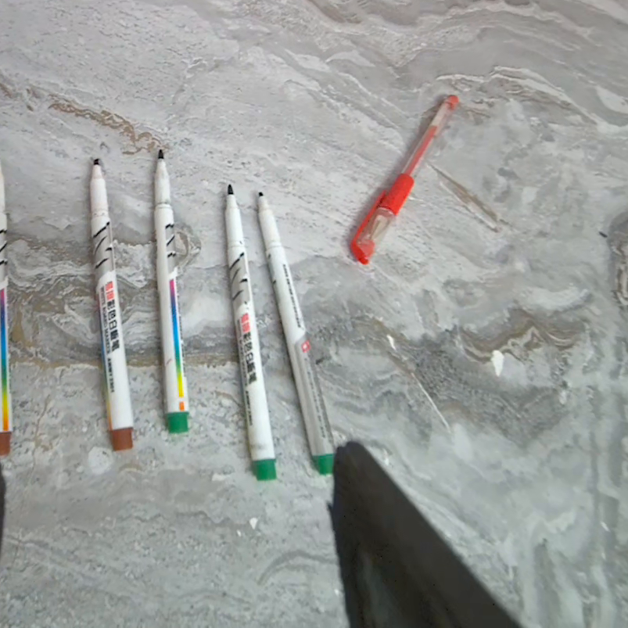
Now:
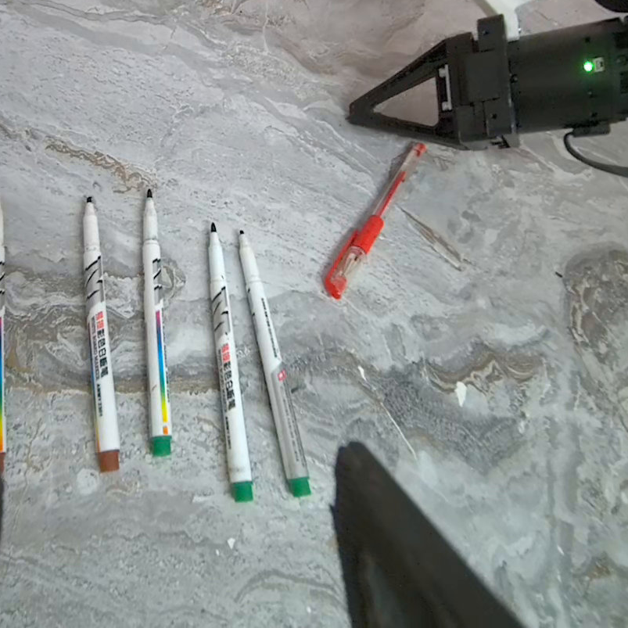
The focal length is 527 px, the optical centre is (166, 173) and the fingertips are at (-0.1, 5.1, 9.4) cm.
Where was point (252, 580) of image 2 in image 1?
[276, 561]
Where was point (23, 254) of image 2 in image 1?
[26, 221]
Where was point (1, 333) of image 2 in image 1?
[5, 306]
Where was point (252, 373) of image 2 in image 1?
[273, 344]
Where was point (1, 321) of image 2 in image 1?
[5, 292]
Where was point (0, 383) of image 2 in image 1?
[4, 359]
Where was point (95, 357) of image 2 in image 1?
[105, 330]
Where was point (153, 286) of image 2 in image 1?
[166, 253]
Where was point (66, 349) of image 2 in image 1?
[74, 321]
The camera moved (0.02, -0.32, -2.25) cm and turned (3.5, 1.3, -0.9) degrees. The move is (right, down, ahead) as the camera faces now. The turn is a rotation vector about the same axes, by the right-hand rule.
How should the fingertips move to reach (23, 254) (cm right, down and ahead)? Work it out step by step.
In image 1: (26, 221)
Lens distortion: small
With the camera's turn undone = (26, 221) rotated by (-3.5, -1.3, 0.9) degrees = (11, 252)
Disparity in x = 11 − 23 = -12 px
Pixels from centre = 11 − 166 = -155 px
Depth = (focal length × move right − pixels from centre × move ahead) ÷ disparity = (527 × 0.02 − (-155) × (-2.25)) ÷ (-12) = (10.54 − 348.75) ÷ (-12) = -338.21 ÷ (-12) = 28.2 cm
Right of the camera ≈ -7.7 cm
Down from the camera ≈ 4.0 cm
Offset = (right, down, depth) − fingertips = (-7.7, 4.0, 28.2) − (-0.1, 5.1, 9.4) = (-7.6, -1.1, 18.8) cm
Would closing now pinch that exact spot? no
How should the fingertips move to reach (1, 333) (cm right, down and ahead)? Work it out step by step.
In image 1: (5, 306)
Lens distortion: small, but non-square pixels can throw off triangulation
Estimated depth ≈ 25.4 cm
Right of the camera ≈ -7.9 cm
Down from the camera ≈ 7.2 cm
Offset = (right, down, depth) − fingertips = (-7.9, 7.2, 25.4) − (-0.1, 5.1, 9.4) = (-7.8, 2.1, 16.0) cm
Would closing now pinch that exact spot? no
